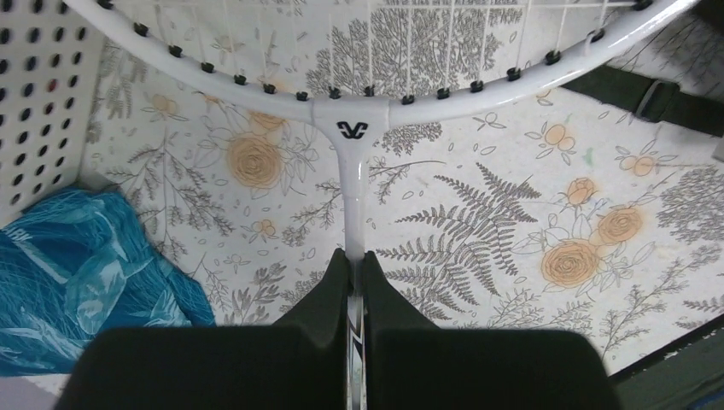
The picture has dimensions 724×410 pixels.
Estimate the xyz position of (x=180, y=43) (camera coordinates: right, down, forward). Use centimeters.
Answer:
(-11.4, -10.3, 22.6)

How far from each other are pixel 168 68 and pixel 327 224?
0.180 metres

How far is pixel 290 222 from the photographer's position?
27.3 cm

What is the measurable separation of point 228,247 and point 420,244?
5.88 inches

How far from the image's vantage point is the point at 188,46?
22.6 cm

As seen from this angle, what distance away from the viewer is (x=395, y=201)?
0.257m

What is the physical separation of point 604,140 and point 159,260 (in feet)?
1.082

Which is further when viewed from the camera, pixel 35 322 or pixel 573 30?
pixel 35 322

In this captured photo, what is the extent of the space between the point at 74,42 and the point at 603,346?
42.0 centimetres

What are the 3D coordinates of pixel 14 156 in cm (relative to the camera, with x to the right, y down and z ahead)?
(-19.5, -2.9, 20.3)

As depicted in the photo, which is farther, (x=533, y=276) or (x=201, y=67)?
(x=533, y=276)

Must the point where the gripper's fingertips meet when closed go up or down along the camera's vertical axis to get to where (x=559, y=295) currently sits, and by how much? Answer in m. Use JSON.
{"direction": "down", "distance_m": 0.047}

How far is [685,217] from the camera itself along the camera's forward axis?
0.241 metres

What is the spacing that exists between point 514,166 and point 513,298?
10.8 cm

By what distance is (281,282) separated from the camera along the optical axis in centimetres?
29.8

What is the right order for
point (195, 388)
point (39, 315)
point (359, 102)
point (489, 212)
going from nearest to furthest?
point (195, 388)
point (359, 102)
point (489, 212)
point (39, 315)

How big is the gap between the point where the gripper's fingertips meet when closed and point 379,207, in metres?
0.113

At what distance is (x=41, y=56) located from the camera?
188 millimetres

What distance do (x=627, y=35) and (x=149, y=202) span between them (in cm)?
29.8

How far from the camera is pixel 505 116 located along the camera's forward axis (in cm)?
22.5

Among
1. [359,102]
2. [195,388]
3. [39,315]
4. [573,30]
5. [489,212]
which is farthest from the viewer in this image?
[39,315]

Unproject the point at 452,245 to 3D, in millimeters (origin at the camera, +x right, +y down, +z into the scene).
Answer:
(64, 27, 268)

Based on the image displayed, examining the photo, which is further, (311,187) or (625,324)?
(625,324)

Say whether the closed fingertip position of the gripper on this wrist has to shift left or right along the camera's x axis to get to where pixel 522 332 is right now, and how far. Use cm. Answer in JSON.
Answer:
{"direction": "right", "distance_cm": 1.7}

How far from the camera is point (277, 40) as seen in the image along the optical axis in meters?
0.220

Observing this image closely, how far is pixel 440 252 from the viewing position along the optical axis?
271 millimetres

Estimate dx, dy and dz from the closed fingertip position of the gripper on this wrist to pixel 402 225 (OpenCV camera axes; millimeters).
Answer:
(30, -6, 116)
